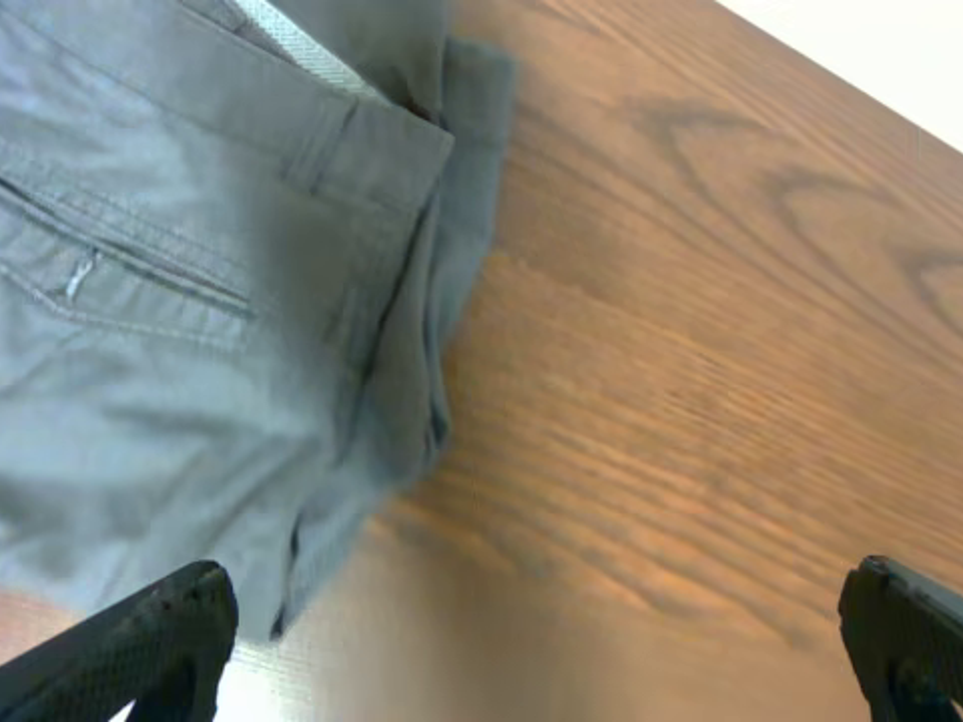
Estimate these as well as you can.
If I wanted my jaws lined up with the grey cloth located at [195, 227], how far would I slide sideways? Give it in inches.
left 5.4 in
